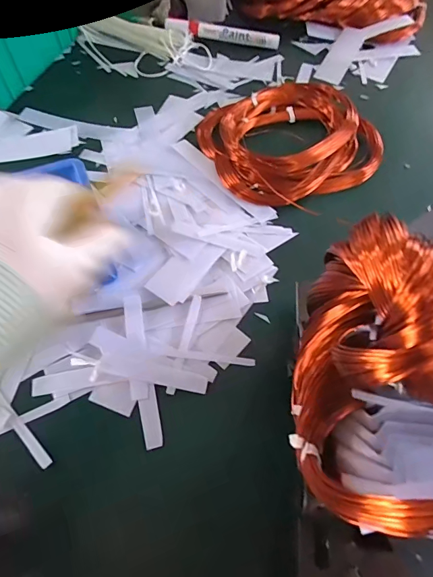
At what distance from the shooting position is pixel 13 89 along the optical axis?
409 millimetres

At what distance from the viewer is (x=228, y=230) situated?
0.338m

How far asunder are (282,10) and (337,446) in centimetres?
56.3

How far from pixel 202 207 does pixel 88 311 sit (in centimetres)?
13.7

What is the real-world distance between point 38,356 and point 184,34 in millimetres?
422

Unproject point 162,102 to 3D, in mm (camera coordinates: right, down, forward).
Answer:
(-61, -211, 428)

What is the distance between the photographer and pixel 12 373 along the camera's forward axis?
0.279m

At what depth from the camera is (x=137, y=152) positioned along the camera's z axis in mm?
385

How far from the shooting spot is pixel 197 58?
46.5cm

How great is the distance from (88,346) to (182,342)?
7.1 centimetres

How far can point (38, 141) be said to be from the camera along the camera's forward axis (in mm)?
388

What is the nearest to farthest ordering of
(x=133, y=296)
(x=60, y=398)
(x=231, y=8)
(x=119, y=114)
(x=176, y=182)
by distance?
(x=60, y=398) → (x=133, y=296) → (x=176, y=182) → (x=119, y=114) → (x=231, y=8)

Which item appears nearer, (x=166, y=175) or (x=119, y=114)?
(x=166, y=175)

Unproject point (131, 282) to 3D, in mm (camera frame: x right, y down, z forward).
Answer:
(-70, -5, 311)

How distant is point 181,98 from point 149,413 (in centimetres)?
34.7

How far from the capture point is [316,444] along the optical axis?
0.176 meters

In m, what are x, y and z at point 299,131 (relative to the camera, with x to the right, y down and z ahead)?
(0.091, -0.171, 0.414)

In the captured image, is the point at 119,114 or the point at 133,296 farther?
the point at 119,114

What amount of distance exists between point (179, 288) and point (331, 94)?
28.7cm

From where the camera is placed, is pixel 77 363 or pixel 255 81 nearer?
pixel 77 363

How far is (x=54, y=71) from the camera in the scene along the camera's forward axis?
1.474 ft

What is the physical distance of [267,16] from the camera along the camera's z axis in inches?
20.40

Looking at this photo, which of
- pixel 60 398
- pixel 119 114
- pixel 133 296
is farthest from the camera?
pixel 119 114
